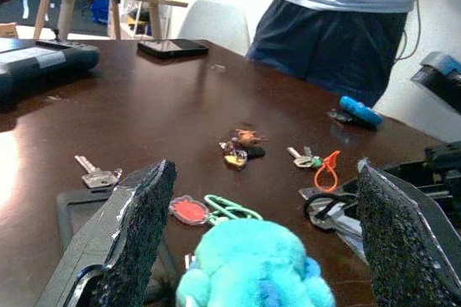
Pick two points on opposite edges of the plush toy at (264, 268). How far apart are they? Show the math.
Physical size ≈ 7.9 cm
Endpoints: (190, 268), (319, 268)
Size in pixels = 319 - 190 = 129 px
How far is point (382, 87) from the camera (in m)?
0.88
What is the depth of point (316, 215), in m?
0.31
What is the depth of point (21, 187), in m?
0.26
